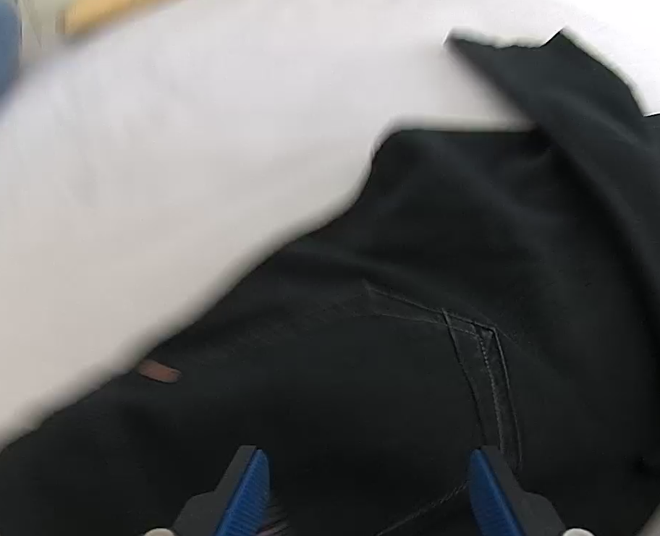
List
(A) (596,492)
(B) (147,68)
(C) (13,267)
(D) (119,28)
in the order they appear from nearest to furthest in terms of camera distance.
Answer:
(A) (596,492), (C) (13,267), (B) (147,68), (D) (119,28)

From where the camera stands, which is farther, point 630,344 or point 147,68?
point 147,68

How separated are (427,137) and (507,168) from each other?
0.057 meters

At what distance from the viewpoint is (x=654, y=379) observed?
17.5cm

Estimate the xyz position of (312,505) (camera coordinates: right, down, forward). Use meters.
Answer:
(-0.008, 0.097, 0.164)

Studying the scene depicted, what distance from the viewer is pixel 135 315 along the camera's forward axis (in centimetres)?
24.4

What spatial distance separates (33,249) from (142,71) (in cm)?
32.7

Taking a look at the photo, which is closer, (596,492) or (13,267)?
(596,492)

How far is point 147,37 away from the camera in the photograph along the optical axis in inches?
25.31

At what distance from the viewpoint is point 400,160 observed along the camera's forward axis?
0.927ft

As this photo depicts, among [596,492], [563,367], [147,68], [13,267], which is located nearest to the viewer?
[596,492]

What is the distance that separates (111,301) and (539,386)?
0.246m

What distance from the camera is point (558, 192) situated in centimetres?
25.5

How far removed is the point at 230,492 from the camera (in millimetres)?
84

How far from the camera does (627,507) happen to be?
14.2cm

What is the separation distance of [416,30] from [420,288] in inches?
16.33

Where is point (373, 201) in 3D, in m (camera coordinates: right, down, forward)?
(0.027, -0.042, 0.273)

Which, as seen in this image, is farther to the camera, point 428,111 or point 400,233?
point 428,111

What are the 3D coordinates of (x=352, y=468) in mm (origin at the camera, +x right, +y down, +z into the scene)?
(8, 82, 169)

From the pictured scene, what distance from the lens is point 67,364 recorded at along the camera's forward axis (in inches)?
8.94

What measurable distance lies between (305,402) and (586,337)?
139 millimetres

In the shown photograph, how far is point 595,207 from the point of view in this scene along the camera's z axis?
0.789ft
